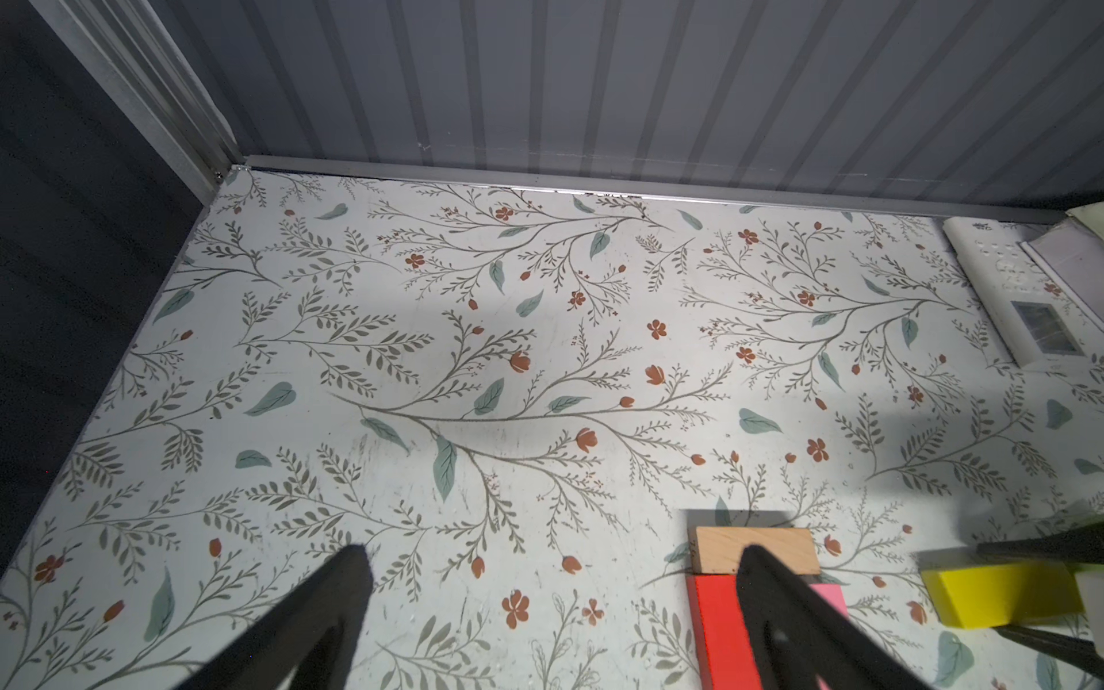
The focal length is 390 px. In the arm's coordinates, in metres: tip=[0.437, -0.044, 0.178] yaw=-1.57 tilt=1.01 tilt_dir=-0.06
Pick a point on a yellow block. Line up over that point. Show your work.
Yellow block: pixel (986, 607)
Going straight down, the gripper lands at: (527, 579)
Error right in the image: about 0.278 m
Error up in the image: about -0.015 m
Image right, in the arm's axes = (cos(yaw), sin(yaw)) = (cos(-1.57), sin(-1.57)) = (0.001, -1.000)
Image up, in the arm's axes = (-sin(yaw), cos(yaw)) = (1.000, 0.001)
Move = error right * image right + error up * image up = 0.278 * (0.001, -1.000) + (-0.015) * (1.000, 0.001) = (-0.015, -0.278) m
New position = tip + move = (0.437, -0.044) + (-0.015, -0.278) = (0.422, -0.322) m
Length of the move = sqrt((-0.015)^2 + (-0.278)^2) = 0.278 m
Lined up before the move (within 0.02 m)? 0.278 >= 0.02, so no
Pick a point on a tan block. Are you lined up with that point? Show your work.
Tan block: pixel (719, 542)
Going straight down, the gripper lands at: (527, 579)
Error right in the image: about 0.117 m
Error up in the image: about 0.018 m
Image right, in the arm's axes = (cos(yaw), sin(yaw)) = (cos(-1.57), sin(-1.57)) = (0.001, -1.000)
Image up, in the arm's axes = (-sin(yaw), cos(yaw)) = (1.000, 0.001)
Move = error right * image right + error up * image up = 0.117 * (0.001, -1.000) + 0.018 * (1.000, 0.001) = (0.018, -0.117) m
New position = tip + move = (0.437, -0.044) + (0.018, -0.117) = (0.455, -0.161) m
Length of the move = sqrt(0.018^2 + (-0.117)^2) = 0.118 m
Lined up (within 0.02 m)? 0.118 >= 0.02, so no
